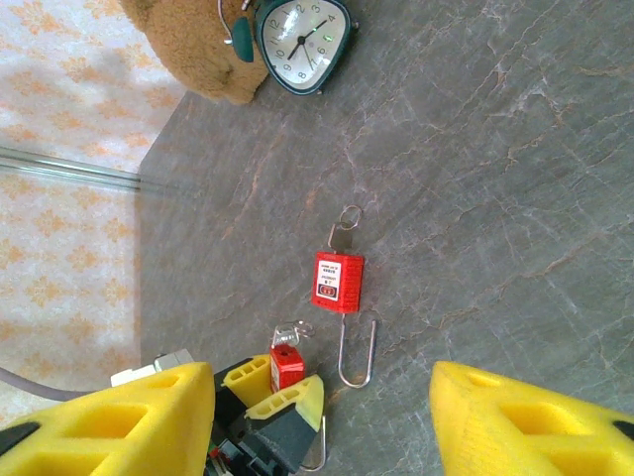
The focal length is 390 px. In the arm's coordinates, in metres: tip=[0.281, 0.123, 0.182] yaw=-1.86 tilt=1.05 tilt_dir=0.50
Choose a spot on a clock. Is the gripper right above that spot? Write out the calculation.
Clock: pixel (302, 35)
Where the gripper would land: (576, 345)
Offset right in the image ≈ -0.161 m
Offset up in the image ≈ 0.253 m
Image right, in the arm's axes = (cos(yaw), sin(yaw)) = (cos(-1.86), sin(-1.86)) = (-0.285, -0.958)
Image up, in the arm's axes = (-sin(yaw), cos(yaw)) = (0.958, -0.285)
Move = offset right * image right + offset up * image up = -0.161 * (-0.285, -0.958) + 0.253 * (0.958, -0.285) = (0.288, 0.082) m
Target = tip + move = (0.281, 0.123) + (0.288, 0.082) = (0.569, 0.205) m
Length of the move = sqrt(0.288^2 + 0.082^2) = 0.299 m
Lined up (within 0.02 m)? 0.299 >= 0.02, so no
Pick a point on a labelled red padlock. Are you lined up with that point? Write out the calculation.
Labelled red padlock: pixel (287, 362)
Where the gripper would land: (576, 345)
Offset right in the image ≈ -0.191 m
Offset up in the image ≈ -0.021 m
Image right, in the arm's axes = (cos(yaw), sin(yaw)) = (cos(-1.86), sin(-1.86)) = (-0.285, -0.958)
Image up, in the arm's axes = (-sin(yaw), cos(yaw)) = (0.958, -0.285)
Move = offset right * image right + offset up * image up = -0.191 * (-0.285, -0.958) + (-0.021) * (0.958, -0.285) = (0.034, 0.189) m
Target = tip + move = (0.281, 0.123) + (0.034, 0.189) = (0.315, 0.312) m
Length of the move = sqrt(0.034^2 + 0.189^2) = 0.192 m
Lined up (within 0.02 m)? 0.192 >= 0.02, so no
